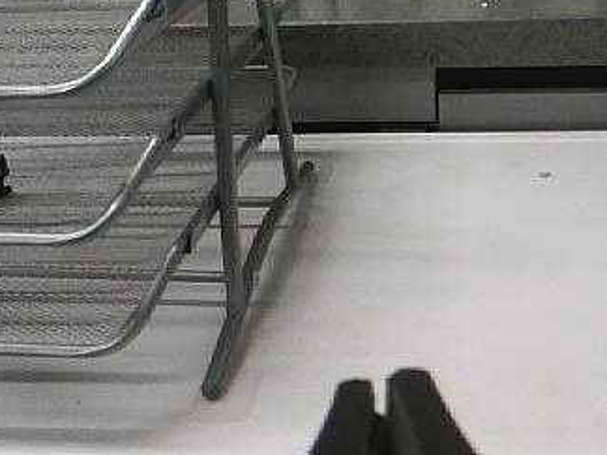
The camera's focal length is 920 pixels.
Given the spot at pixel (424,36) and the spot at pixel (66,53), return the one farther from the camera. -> The spot at pixel (424,36)
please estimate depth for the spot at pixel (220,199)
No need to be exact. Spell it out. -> Forty-eight centimetres
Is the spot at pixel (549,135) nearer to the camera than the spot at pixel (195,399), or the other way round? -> The spot at pixel (195,399)
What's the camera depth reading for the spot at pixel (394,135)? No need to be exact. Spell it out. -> Seventy-five centimetres
